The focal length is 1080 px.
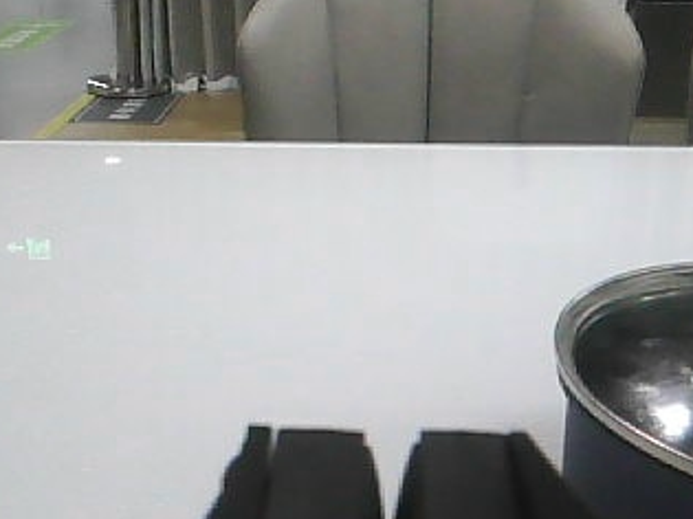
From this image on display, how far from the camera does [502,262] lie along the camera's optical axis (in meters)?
0.675

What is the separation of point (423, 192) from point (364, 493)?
27.81 inches

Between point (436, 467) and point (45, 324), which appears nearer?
point (436, 467)

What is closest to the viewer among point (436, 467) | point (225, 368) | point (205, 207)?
point (436, 467)

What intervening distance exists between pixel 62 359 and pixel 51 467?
99mm

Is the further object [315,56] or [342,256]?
[315,56]

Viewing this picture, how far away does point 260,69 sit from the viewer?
4.111ft

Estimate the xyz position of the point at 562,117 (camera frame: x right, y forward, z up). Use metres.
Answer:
(0.261, 1.294, 0.172)

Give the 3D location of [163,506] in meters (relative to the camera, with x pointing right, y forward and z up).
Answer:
(-0.073, 0.440, -0.099)

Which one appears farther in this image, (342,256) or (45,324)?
(342,256)

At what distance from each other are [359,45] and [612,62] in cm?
30.8

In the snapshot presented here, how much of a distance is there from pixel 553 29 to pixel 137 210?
0.697 meters

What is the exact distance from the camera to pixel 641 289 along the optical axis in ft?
1.383

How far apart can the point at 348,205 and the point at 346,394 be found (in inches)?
10.64

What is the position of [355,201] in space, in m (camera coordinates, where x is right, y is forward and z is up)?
(0.006, 0.778, 0.042)

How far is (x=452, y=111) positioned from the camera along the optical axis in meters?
1.361

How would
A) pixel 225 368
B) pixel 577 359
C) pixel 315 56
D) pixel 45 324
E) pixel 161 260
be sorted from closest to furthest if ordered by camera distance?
pixel 577 359 → pixel 225 368 → pixel 45 324 → pixel 161 260 → pixel 315 56

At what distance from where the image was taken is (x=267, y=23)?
4.123 ft

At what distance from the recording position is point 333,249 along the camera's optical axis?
2.279 ft

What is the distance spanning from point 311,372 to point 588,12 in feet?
2.795

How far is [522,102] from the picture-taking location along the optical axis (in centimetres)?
132.2

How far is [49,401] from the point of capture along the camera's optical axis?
0.518 meters

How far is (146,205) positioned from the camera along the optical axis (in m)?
0.771
